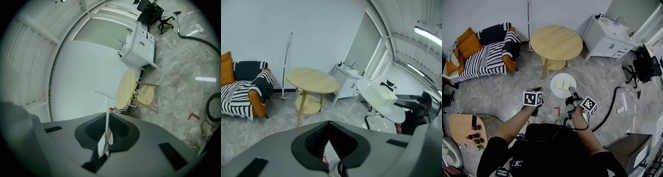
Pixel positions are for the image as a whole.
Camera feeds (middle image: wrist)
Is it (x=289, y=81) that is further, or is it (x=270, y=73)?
(x=270, y=73)

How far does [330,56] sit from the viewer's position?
1268mm

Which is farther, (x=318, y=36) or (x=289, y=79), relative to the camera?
(x=318, y=36)

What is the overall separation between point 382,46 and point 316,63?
2.705 m

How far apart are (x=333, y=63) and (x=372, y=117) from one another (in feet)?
5.982

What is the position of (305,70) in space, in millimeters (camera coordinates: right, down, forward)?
(-317, -220, 751)

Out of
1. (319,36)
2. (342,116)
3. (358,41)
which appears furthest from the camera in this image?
(358,41)

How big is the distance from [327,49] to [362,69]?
1718 mm

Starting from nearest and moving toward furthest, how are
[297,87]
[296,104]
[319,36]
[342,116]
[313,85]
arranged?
[297,87] → [313,85] → [296,104] → [319,36] → [342,116]

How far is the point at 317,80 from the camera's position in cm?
61.8

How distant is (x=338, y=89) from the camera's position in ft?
2.019

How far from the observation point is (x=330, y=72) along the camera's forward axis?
153.7cm

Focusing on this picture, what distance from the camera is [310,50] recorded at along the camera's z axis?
1.008m

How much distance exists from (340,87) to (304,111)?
2.828 feet

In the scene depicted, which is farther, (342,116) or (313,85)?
(342,116)

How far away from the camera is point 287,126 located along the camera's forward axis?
0.706 m

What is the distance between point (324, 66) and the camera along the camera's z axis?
1344mm

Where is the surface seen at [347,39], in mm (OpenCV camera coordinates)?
(362, -1066, 1201)

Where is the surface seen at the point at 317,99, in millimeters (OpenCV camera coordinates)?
(-229, 174, 1019)

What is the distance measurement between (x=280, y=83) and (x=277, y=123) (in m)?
0.733

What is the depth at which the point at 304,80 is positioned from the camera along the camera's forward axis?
1.735ft

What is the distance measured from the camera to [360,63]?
2036 mm

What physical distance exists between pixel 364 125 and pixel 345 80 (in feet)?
3.704
